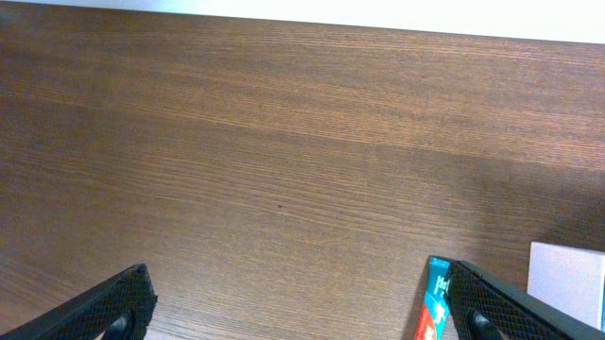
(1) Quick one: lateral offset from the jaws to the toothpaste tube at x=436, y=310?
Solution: 5.5 inches to the right
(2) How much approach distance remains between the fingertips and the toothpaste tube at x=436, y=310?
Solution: 6.1 inches
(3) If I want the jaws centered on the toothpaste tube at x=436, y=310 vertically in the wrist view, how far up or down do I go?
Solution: 8.0 inches down
